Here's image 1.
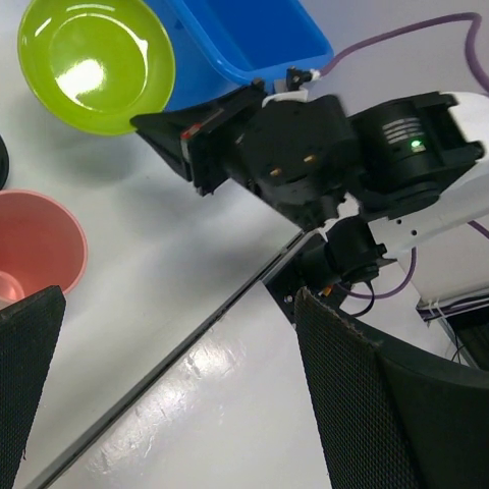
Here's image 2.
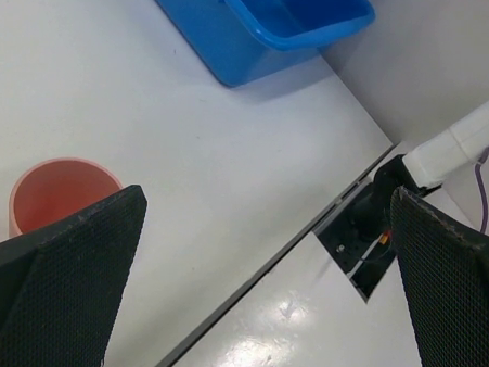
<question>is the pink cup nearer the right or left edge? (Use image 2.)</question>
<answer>left</answer>
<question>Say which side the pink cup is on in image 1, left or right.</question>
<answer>left</answer>
